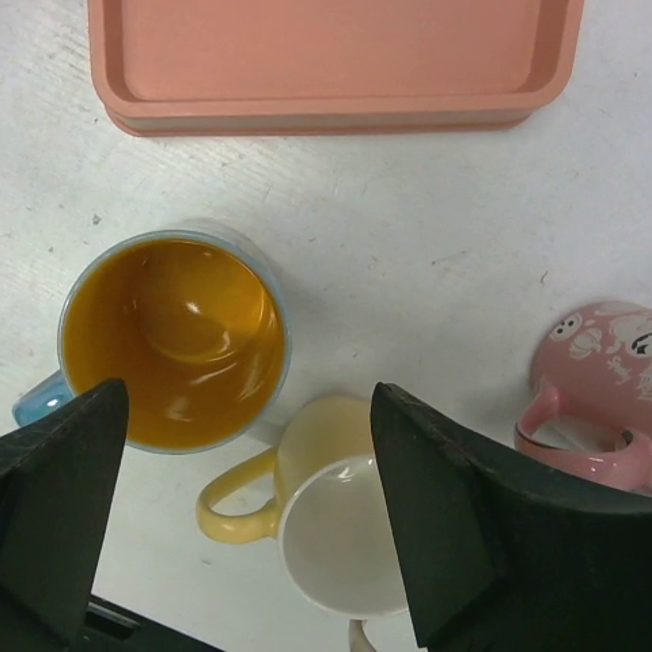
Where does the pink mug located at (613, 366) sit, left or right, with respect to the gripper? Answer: Right.
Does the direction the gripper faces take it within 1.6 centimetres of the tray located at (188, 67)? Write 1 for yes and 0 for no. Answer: 0
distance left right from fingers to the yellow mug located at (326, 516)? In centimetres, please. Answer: Right: 3.9 centimetres.
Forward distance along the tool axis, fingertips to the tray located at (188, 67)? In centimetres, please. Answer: 18.7 centimetres.
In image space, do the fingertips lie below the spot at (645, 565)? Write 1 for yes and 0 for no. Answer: 0.
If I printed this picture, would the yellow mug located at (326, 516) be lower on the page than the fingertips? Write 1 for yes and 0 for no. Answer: 1.
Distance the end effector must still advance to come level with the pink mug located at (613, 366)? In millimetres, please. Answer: 64 millimetres.
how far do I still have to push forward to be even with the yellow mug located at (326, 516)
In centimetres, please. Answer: 2.4 centimetres.
